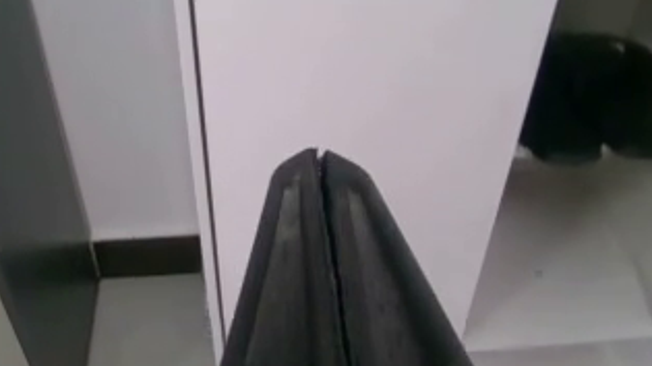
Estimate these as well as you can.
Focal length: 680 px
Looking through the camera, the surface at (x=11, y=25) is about 58.8 cm away.
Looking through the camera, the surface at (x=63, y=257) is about 72.9 cm away.
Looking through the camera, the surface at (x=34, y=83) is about 65.0 cm away.
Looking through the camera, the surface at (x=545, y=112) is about 63.3 cm away.
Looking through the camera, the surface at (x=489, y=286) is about 76.2 cm away.
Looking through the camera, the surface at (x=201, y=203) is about 51.2 cm away.
